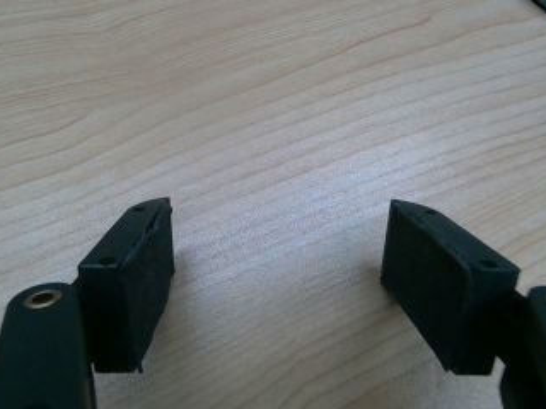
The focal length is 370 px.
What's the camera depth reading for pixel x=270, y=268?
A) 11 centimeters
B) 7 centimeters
A

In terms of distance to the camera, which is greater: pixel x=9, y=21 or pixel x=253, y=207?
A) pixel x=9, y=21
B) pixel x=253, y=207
A

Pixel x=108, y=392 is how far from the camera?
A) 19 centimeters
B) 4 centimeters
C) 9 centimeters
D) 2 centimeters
C

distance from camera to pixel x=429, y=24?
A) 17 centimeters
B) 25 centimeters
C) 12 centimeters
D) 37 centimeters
A

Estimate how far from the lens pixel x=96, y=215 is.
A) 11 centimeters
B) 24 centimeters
A

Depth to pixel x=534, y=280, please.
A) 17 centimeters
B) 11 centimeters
B

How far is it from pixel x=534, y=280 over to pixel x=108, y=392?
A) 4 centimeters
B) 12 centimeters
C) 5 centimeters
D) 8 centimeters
B

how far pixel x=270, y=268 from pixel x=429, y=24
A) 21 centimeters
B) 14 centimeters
B

